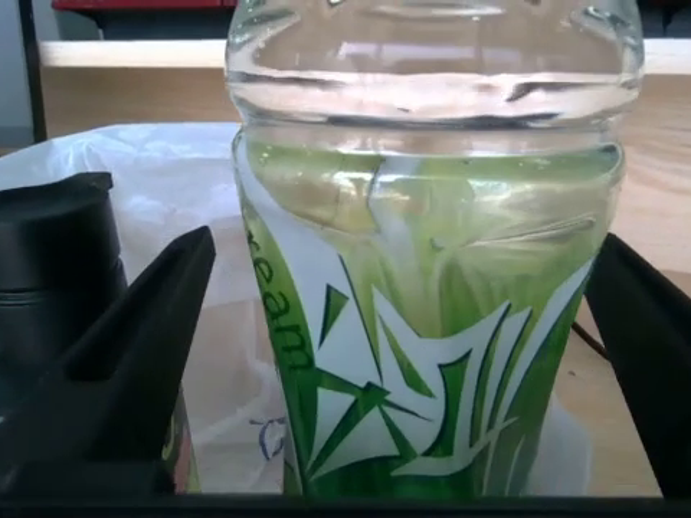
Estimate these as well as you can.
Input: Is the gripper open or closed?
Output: Open, with its fingers apart.
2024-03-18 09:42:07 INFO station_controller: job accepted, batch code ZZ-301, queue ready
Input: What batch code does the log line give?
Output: The log line gives the batch code ZZ-301.
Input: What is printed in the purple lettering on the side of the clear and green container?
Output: The lettering is dark green, not purple; it reads "ream".
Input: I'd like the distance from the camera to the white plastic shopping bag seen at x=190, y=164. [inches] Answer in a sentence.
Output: The white plastic shopping bag seen at x=190, y=164 has a depth from the camera of 10.5 inches.
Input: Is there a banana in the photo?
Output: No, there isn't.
